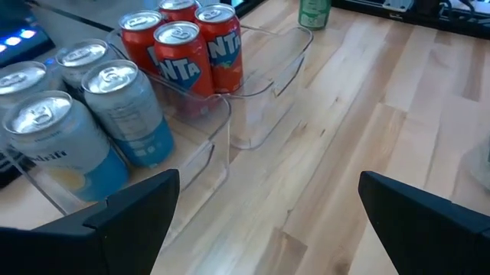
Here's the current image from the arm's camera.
[request] Were this image turned on its side counterclockwise, would the red can at (x=217, y=19) be shown above or below the silver-blue can at (x=121, y=100)? Format: JSON
[reply] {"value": "above"}
[request] Camera's-eye view: which sideways move, left or right, would risk hitting the silver-blue can at (x=121, y=100)? Format: JSON
[reply] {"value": "left"}
[request] Seen from the camera, to align the gripper with the red can at (x=217, y=19), should I move the red can at (x=217, y=19) left or right? Format: JSON
[reply] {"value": "right"}
